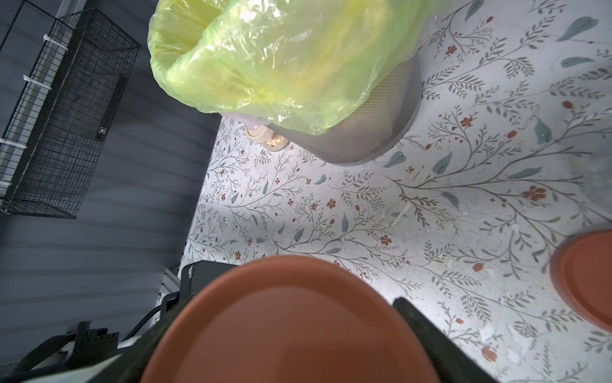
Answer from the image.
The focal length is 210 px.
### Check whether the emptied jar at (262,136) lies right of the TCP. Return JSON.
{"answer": false}

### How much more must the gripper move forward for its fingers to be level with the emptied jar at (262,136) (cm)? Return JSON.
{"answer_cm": 36.7}

